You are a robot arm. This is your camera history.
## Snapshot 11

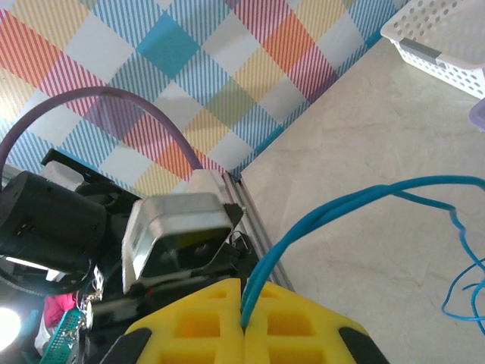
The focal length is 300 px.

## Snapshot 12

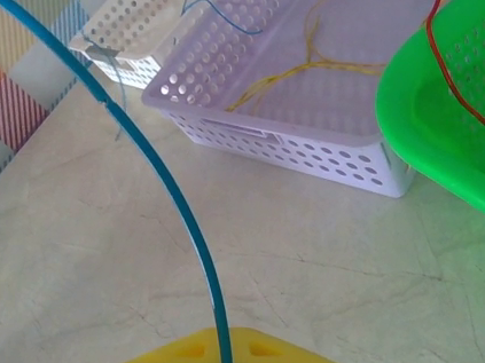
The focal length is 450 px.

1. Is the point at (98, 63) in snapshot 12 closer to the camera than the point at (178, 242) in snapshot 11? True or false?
False
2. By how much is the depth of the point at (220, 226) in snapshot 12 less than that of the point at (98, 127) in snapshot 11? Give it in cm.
21.2 cm
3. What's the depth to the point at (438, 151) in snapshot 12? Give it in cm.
About 23.3 cm
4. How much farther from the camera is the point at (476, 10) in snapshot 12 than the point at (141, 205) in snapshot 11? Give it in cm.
13.5 cm
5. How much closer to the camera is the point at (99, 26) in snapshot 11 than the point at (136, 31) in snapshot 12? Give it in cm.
15.1 cm
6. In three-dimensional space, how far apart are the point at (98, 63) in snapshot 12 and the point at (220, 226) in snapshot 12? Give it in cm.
About 33.2 cm
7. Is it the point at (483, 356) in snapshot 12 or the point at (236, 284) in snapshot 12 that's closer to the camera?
The point at (483, 356) in snapshot 12
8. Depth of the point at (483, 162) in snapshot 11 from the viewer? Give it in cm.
About 37.0 cm
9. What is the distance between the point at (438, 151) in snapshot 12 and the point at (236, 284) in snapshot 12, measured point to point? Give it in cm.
About 18.9 cm
